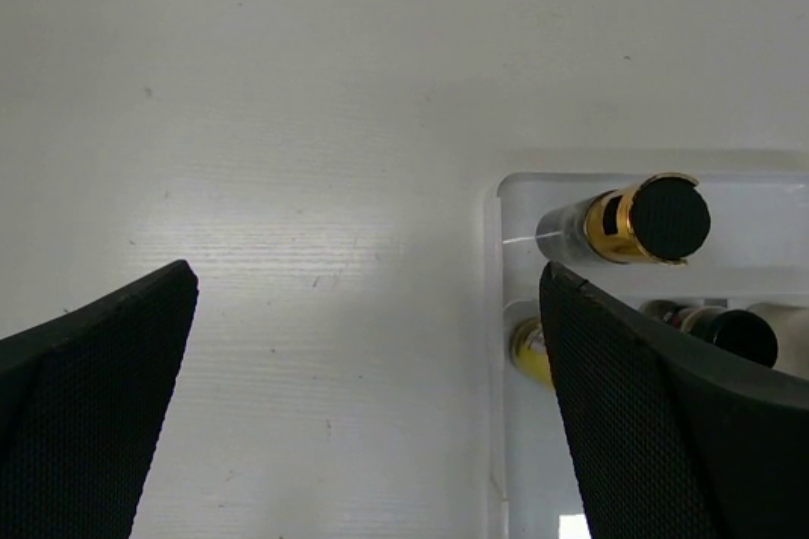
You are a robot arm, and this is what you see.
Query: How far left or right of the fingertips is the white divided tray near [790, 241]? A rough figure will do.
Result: Right 31 cm
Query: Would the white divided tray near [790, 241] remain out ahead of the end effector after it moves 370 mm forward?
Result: No
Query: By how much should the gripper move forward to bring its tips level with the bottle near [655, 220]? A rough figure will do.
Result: 9 cm
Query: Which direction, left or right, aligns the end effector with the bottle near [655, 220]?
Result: Right
